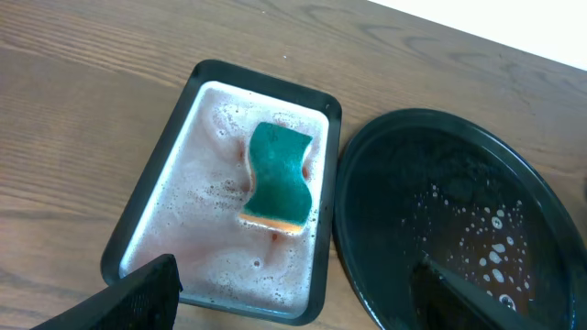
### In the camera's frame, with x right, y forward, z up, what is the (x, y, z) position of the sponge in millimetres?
(-18, 301, -40)

